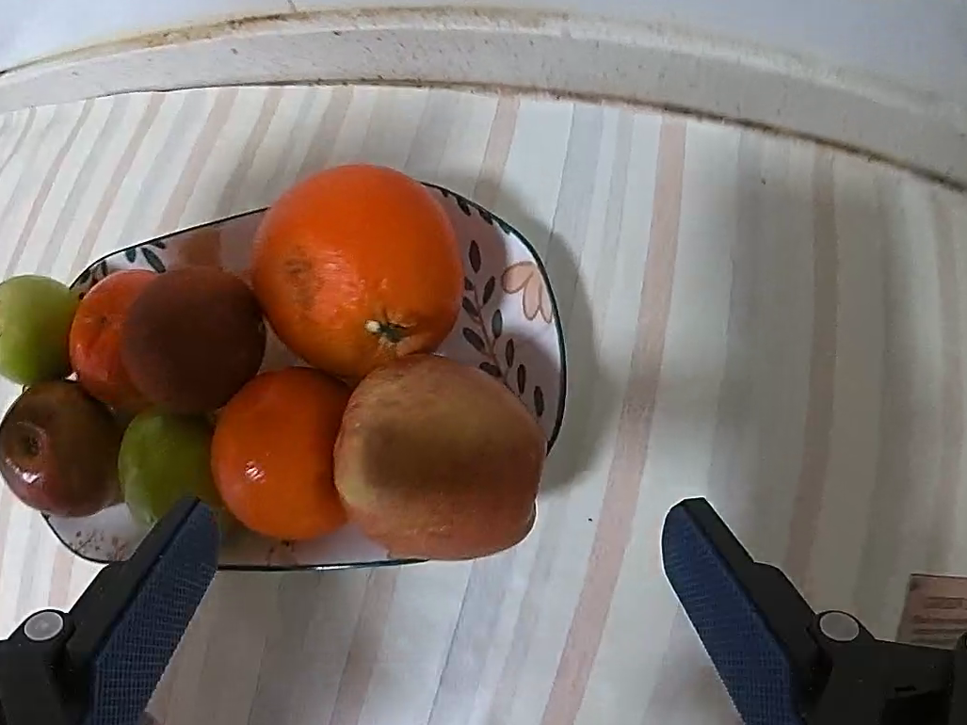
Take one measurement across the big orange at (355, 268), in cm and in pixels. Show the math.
Physical size ≈ 6.9 cm
Edge pixels: (260, 304), (452, 232)
Size in pixels = √((452 − 260)² + (304 − 232)²) = 205 px
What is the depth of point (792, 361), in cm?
21.7
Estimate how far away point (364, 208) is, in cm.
18.2
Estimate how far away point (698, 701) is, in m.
0.18
